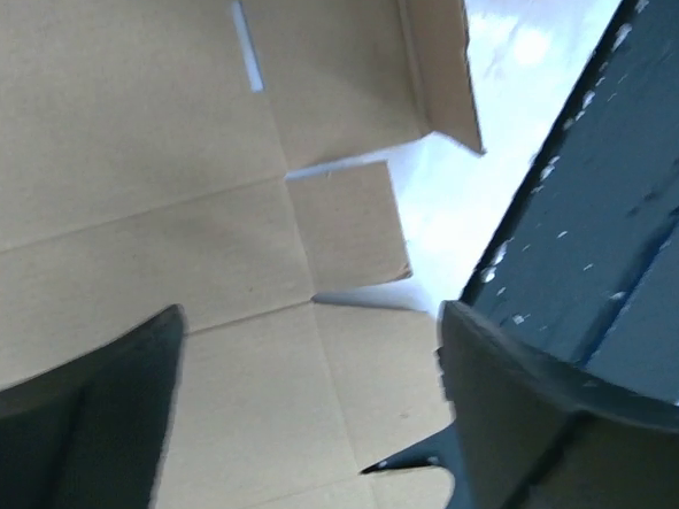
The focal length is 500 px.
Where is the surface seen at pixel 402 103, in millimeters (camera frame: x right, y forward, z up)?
(23, 182, 55)

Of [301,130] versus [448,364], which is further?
[301,130]

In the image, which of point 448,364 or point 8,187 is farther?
point 8,187

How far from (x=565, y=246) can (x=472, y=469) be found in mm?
130

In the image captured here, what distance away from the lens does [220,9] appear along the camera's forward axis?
164 millimetres

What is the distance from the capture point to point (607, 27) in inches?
7.25

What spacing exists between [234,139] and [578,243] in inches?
5.68

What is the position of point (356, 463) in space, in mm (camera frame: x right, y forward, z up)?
(8, 231, -97)

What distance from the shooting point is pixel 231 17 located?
165 millimetres

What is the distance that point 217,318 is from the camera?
198mm

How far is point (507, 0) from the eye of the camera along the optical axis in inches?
6.94

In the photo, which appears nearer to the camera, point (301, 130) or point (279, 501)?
point (301, 130)

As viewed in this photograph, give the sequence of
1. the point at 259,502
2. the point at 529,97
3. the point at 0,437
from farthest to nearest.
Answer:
the point at 259,502 → the point at 529,97 → the point at 0,437

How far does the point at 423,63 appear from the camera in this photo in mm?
172

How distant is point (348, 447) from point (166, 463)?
133 millimetres

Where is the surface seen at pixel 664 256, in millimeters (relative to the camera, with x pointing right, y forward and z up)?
(136, 213, -1)

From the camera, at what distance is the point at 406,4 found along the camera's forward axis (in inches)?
6.67

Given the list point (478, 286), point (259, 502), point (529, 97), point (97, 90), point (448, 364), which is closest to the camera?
point (448, 364)

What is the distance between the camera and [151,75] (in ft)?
0.55

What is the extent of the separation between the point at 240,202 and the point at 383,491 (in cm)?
15.2

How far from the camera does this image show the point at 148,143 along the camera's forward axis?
0.17m

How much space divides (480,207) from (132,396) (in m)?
0.15
